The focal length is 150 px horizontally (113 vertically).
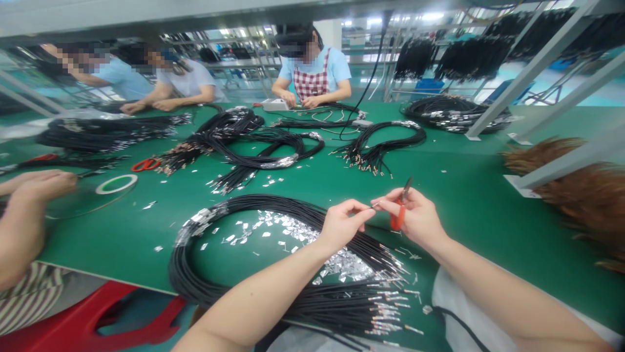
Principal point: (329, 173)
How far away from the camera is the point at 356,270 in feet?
0.930

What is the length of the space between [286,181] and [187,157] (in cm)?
43.7

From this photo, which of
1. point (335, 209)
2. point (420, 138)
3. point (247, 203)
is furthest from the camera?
point (420, 138)

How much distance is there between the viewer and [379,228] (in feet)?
1.197

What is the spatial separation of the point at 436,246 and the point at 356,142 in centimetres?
47.7

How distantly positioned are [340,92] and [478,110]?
2.293 ft

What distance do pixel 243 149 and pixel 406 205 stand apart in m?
0.637

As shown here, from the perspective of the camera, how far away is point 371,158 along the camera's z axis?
52.7 centimetres

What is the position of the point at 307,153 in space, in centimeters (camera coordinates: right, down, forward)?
(-8.2, -9.7, 56.2)

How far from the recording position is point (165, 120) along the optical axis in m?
0.863

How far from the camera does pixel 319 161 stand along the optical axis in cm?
53.5

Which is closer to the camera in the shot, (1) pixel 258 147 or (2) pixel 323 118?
(1) pixel 258 147

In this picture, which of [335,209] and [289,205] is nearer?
[335,209]

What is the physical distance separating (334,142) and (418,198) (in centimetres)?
46.0

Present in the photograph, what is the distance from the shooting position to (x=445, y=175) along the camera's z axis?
477 millimetres

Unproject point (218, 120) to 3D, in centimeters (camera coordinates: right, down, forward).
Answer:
(-55.8, -35.3, 76.4)

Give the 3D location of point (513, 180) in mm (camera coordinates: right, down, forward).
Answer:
(520, 26, 433)

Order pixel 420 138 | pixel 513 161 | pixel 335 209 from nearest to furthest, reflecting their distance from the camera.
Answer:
pixel 335 209, pixel 513 161, pixel 420 138

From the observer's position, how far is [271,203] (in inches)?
15.35

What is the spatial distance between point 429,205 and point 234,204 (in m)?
0.425

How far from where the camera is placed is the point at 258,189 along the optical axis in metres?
0.451

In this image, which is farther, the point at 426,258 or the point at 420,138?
the point at 420,138

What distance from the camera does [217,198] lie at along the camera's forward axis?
1.450 ft
